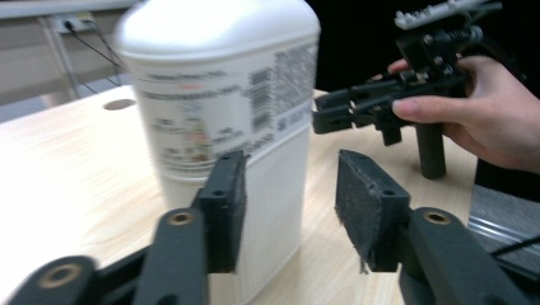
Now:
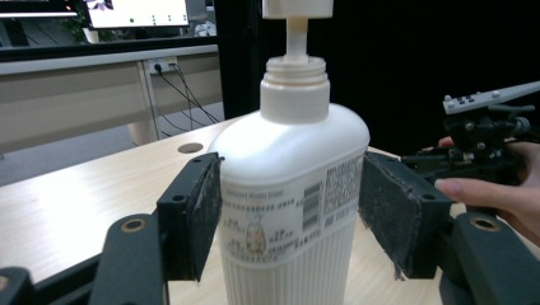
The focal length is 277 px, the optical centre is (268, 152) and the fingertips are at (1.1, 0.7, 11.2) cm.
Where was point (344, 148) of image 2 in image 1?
[293, 27]
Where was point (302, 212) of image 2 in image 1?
[250, 106]
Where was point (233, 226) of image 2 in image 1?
[164, 127]
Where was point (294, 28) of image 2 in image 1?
out of view
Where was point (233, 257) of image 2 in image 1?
[171, 171]
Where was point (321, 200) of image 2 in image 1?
[271, 94]
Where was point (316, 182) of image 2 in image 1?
[263, 67]
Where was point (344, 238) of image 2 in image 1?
[299, 149]
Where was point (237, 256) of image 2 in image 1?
[175, 168]
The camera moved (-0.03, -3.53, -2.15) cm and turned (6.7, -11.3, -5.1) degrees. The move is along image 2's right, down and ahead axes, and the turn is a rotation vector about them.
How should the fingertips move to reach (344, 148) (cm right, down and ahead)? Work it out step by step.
Same point in image 1: (293, 27)
Lens distortion: small
With the camera's turn undone = (293, 27) rotated by (-6.7, 11.3, 5.1) degrees = (357, 65)
Disparity in y = 65 - 148 = -83 px
Pixels from centre = 65 - 152 = -87 px
Depth = (focal length · move down - pixels from centre · move ahead) / disparity = (277 · (-3.53) - (-87) · (-2.15)) / (-83) = (-977.81 - 187.05) / (-83) = -1164.86 / (-83) = 14.0 cm
Right of the camera = (x - centre x) · depth / focal length = (344 - 268) · 14.0 / 277 = 3.8 cm
Down from the camera = (y - centre y) · depth / focal length = (148 - 152) · 14.0 / 277 = -0.2 cm
From the fingertips = (right, down, depth) - fingertips = (3.8, -0.2, 14.0) - (1.1, 0.7, 11.2) = (2.7, -0.9, 2.8) cm
Between the fingers? no
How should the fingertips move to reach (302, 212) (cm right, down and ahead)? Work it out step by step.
Same point in image 1: (250, 106)
Lens distortion: small
With the camera's turn undone = (250, 106) rotated by (-6.7, 11.3, 5.1) degrees = (307, 140)
Disparity in y = 140 - 212 = -72 px
Pixels from centre = 140 - 152 = -12 px
Depth = (focal length · move down - pixels from centre · move ahead) / disparity = (277 · (-3.53) - (-12) · (-2.15)) / (-72) = (-977.81 - 25.8) / (-72) = -1003.61 / (-72) = 13.9 cm
Right of the camera = (x - centre x) · depth / focal length = (302 - 268) · 13.9 / 277 = 1.7 cm
Down from the camera = (y - centre y) · depth / focal length = (212 - 152) · 13.9 / 277 = 3.0 cm
From the fingertips = (right, down, depth) - fingertips = (1.7, 3.0, 13.9) - (1.1, 0.7, 11.2) = (0.6, 2.3, 2.7) cm
Between the fingers? no
